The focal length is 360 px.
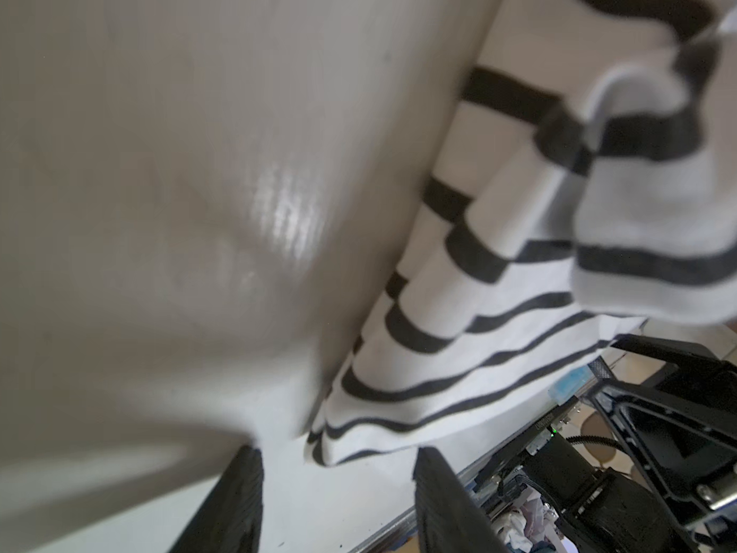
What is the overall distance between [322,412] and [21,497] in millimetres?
64

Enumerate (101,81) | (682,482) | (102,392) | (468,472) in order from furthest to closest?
(468,472) > (682,482) > (102,392) > (101,81)

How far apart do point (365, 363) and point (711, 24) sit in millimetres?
74

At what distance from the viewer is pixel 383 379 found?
0.082 m

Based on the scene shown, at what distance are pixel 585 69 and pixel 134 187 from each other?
6.2 cm

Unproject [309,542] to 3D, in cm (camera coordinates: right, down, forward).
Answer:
(-3.2, 13.0, 18.6)

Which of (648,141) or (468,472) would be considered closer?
(648,141)

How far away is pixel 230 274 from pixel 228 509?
45mm

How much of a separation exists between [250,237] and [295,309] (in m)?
0.021

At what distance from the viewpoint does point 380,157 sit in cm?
6.1

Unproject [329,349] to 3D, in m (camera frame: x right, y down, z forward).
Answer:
(-0.010, 0.017, 0.091)

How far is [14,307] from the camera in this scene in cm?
4.2

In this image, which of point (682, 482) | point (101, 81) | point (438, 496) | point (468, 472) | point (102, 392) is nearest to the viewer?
point (101, 81)

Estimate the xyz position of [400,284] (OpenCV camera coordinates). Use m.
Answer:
(0.006, 0.002, 0.076)

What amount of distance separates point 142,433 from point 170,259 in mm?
40

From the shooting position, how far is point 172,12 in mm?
35

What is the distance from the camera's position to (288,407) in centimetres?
9.5

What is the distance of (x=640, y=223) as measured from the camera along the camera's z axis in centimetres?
5.6

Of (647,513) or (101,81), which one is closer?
(101,81)

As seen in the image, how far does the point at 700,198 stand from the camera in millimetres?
51

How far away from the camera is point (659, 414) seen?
0.665 feet

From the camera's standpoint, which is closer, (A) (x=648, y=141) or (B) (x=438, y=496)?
(A) (x=648, y=141)

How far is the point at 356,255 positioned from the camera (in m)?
0.076
